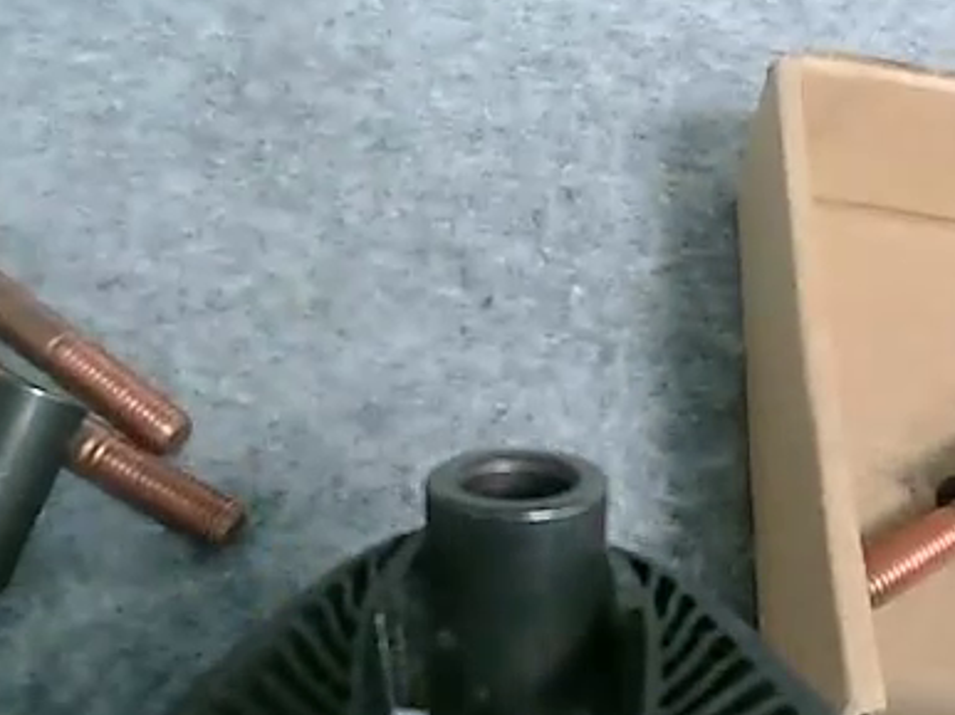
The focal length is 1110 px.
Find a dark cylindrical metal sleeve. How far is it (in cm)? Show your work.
Location: (513, 565)
Opposite edges: (432, 645), (597, 633)
Size in pixels = sqrt((597 - 432)^2 + (645 - 633)^2) = 165 px
True size: about 1.7 cm
Distance = focal length * true size / size in pixels = 1110 * 1.7 / 165 = 11.4 cm
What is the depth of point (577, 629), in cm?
11.4
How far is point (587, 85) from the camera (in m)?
0.29
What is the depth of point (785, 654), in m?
0.18
